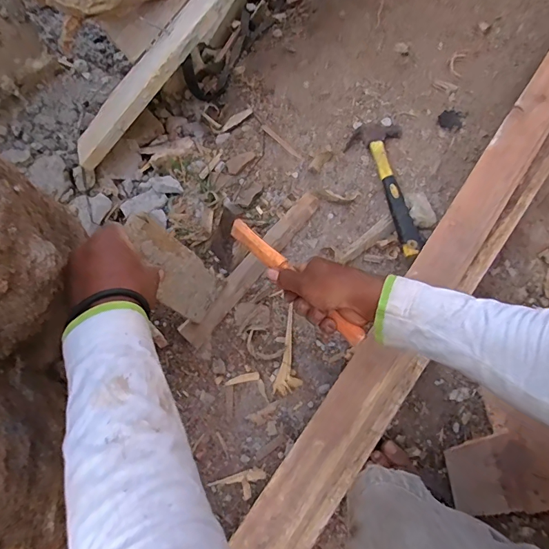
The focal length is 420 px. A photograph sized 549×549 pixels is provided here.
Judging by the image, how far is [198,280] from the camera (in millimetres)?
566

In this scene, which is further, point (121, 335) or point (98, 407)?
point (121, 335)

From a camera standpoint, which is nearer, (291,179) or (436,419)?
(436,419)

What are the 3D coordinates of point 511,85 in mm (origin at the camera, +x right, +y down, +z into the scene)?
(454, -362, 793)

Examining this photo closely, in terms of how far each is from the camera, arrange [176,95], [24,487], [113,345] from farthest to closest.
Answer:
[176,95] → [24,487] → [113,345]

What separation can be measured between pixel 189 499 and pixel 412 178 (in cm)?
63.5

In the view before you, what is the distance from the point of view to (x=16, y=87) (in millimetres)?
724

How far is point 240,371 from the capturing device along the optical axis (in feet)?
2.111

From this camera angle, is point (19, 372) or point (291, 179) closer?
point (19, 372)

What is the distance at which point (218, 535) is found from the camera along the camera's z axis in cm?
26.0

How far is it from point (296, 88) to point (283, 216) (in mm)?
296

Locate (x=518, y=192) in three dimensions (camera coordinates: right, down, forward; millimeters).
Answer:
(390, -131, 664)

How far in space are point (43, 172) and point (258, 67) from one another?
45.5 centimetres

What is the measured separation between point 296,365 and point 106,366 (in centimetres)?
39.0

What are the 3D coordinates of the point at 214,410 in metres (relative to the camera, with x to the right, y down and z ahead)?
(-0.090, 0.204, 0.630)

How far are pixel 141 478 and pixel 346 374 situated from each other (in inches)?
13.60

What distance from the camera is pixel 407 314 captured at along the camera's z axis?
412 millimetres

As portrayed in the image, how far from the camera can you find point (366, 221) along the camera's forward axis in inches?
27.94

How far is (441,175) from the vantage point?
2.353ft

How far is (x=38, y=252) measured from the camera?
335mm

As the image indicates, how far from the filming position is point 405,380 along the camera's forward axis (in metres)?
0.566

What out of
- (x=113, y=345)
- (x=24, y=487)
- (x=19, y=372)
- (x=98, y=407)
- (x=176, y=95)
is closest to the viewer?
(x=98, y=407)

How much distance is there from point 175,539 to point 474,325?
0.299 meters
